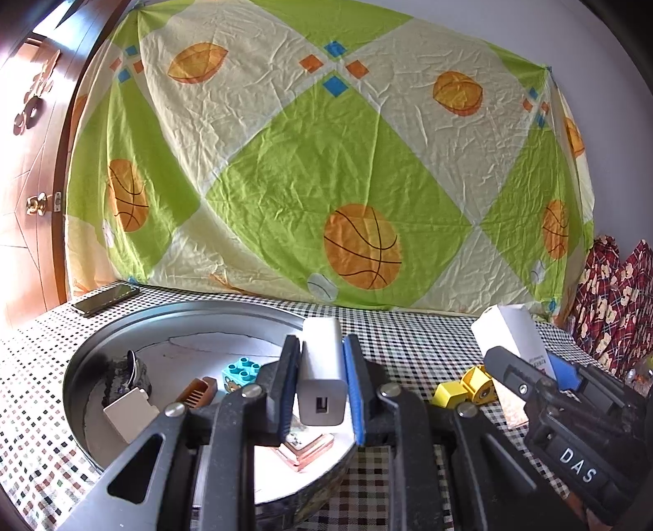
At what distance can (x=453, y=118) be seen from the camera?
0.41 meters

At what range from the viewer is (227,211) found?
444 millimetres

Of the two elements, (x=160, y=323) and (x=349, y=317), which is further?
(x=349, y=317)

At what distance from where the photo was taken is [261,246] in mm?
466

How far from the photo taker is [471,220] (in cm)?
46.0

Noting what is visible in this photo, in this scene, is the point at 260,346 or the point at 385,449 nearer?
the point at 385,449

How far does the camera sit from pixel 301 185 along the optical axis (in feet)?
1.42

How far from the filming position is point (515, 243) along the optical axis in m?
0.47

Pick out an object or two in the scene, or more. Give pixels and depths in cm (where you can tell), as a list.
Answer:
- basketball sheet (328, 161): 42.3 cm
- white charger (321, 381): 9.5 cm
- round tin (80, 393)

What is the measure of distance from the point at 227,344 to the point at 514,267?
61.6 cm

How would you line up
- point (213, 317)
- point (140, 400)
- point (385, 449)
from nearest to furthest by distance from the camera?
point (140, 400) → point (385, 449) → point (213, 317)

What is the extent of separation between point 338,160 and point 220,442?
443 millimetres

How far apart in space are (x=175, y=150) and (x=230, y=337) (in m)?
0.39

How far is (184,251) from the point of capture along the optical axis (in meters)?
0.46

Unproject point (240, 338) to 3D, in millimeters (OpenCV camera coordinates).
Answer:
(-112, 95, 309)

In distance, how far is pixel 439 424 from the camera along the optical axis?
2.54 inches

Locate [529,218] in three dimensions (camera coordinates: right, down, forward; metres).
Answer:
(0.495, -0.122, 0.462)

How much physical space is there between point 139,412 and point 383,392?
184 mm
